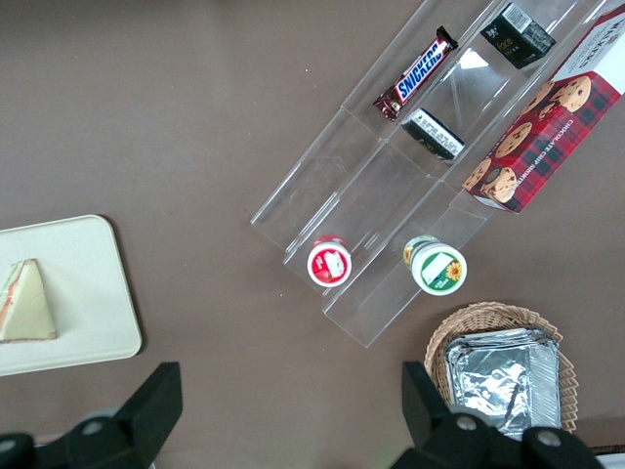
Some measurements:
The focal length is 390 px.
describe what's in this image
A grey-brown surface seen from above with a sandwich on a white tray, a clear tiered rack holding packaged snacks and small tubs, a wicker holder with a foil-wrapped item, and dark gripper fingers at the bottom edge.
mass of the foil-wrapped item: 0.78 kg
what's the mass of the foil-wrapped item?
The foil-wrapped item has a mass of 0.78 kg.
How far off is the tray seen at (93,292) from the point at (187,386) in mm? Return JSON.
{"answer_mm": 229}
How far do you reckon the point at (98,137) is from the point at (156,292) in mm? Return JSON.
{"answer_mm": 267}
How far is the point at (98,137) from where the picture was taken in mm? Return JSON.
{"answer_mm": 616}
Depth to the point at (301,119), please. Report lengths in mm. Return JSON.
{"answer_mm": 599}
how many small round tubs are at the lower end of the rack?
Two
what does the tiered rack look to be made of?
Clear plastic, probably acrylic
